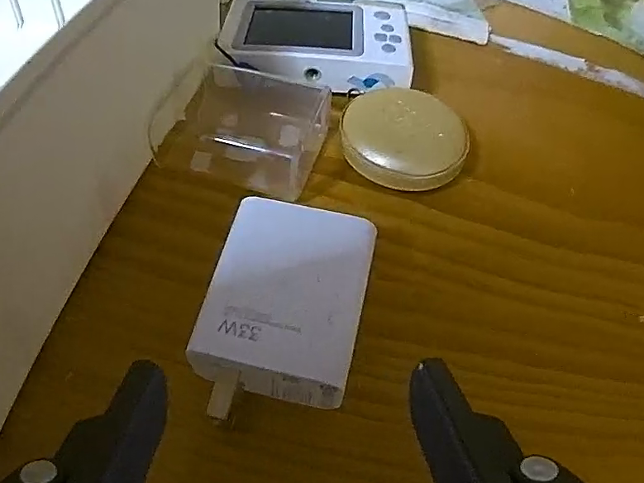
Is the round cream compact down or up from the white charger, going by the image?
up
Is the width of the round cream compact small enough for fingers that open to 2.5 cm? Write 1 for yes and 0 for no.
0
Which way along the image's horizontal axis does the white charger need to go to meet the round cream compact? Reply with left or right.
right
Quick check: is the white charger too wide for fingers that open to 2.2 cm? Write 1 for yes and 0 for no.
1
